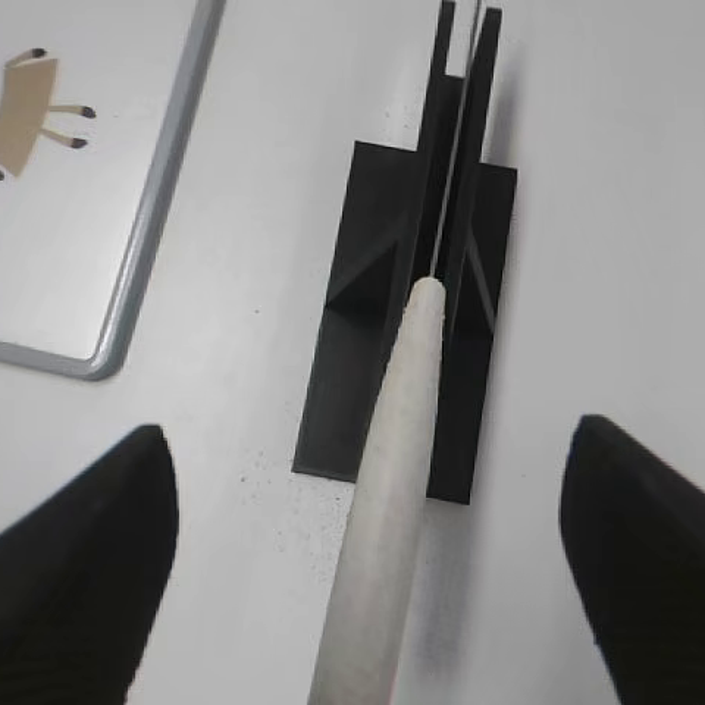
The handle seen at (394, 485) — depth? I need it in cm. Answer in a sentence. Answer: The distance from the camera to the handle seen at (394, 485) comes out to 17.7 cm.
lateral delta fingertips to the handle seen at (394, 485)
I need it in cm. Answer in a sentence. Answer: The off-center distance of the handle seen at (394, 485) from the gripper centerline is 0.5 cm to the right.
